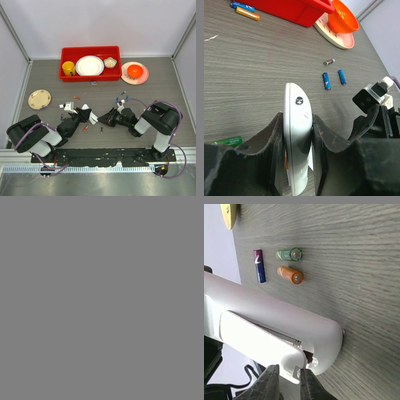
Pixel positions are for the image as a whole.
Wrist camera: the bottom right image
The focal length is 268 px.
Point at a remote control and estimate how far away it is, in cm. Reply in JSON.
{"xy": [278, 317], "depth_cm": 15.5}
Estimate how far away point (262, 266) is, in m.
0.34
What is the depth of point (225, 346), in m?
0.73
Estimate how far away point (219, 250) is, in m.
0.64
